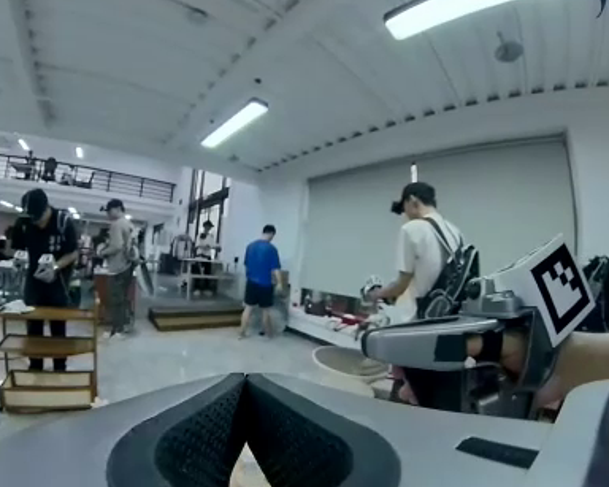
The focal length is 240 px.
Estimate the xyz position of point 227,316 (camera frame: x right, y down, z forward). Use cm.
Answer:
(-124.6, 123.0, 373.7)

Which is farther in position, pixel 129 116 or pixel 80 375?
pixel 129 116

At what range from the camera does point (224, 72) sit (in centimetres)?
196.2

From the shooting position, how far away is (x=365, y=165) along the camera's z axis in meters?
3.499

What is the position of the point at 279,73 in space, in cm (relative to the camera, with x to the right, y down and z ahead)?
(-15.8, -163.2, 206.2)

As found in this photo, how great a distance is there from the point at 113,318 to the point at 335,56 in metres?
3.756

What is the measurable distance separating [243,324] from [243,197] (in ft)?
9.242

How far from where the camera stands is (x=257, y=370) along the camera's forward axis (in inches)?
89.17

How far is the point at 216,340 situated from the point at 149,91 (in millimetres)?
3191

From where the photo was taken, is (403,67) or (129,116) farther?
(129,116)

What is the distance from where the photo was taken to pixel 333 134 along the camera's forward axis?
3242 millimetres

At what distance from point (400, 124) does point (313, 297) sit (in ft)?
9.013

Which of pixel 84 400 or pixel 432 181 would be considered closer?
pixel 84 400

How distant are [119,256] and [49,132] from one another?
2.218 metres

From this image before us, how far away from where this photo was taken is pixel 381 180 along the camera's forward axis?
10.999 ft

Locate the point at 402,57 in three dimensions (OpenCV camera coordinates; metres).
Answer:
(0.916, -1.571, 1.813)

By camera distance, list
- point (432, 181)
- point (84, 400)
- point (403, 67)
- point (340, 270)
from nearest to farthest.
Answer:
1. point (84, 400)
2. point (403, 67)
3. point (432, 181)
4. point (340, 270)

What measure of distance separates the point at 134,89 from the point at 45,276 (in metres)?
2.189

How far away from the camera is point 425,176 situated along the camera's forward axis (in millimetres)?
2973

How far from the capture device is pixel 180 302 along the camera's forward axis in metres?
3.627

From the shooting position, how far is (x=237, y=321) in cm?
381.3

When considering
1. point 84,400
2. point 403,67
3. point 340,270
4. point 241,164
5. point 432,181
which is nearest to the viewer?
point 84,400

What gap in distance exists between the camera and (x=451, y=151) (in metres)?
2.758
